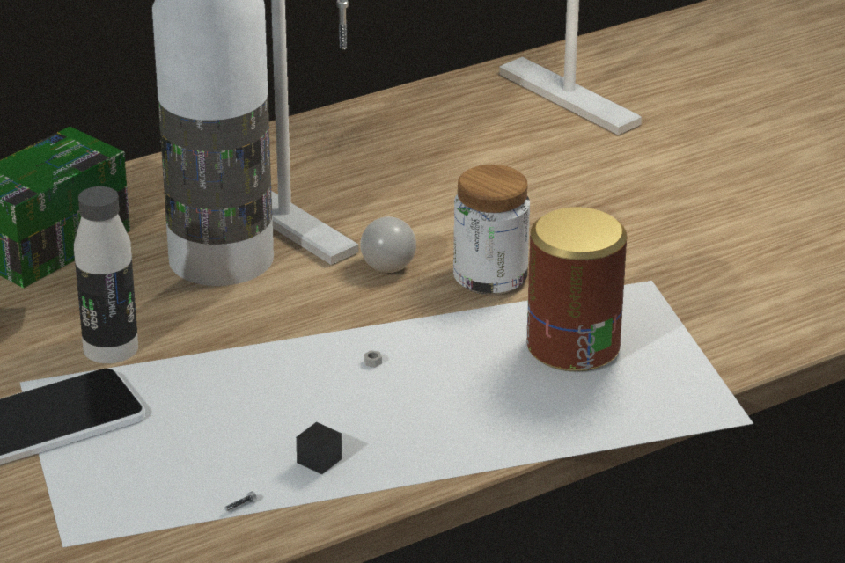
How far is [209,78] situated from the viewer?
178.7 cm

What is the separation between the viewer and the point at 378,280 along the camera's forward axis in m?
1.898

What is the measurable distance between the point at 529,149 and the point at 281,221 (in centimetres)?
26.3

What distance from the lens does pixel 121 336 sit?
5.855 ft

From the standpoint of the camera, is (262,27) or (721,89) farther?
(721,89)

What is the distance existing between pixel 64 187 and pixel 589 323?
1.481 ft

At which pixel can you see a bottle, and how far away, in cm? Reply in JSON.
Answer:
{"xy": [105, 279], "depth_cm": 175.2}

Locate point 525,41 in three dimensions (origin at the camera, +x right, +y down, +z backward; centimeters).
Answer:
(16.8, -39.2, -375.2)

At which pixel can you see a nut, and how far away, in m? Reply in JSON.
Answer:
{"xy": [372, 358], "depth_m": 1.789}

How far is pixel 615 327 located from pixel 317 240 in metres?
0.290

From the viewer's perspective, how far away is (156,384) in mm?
1769

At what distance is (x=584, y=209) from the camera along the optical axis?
178.0 cm

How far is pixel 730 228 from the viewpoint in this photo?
1.970 meters

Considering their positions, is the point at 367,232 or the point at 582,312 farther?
the point at 367,232

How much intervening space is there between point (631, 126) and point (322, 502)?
615 mm

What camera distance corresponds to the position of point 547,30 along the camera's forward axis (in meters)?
3.787

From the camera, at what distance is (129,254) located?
1.761 meters

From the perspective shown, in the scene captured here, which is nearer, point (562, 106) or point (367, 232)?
point (367, 232)

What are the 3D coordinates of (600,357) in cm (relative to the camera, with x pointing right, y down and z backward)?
(13.8, 5.9, -178.1)
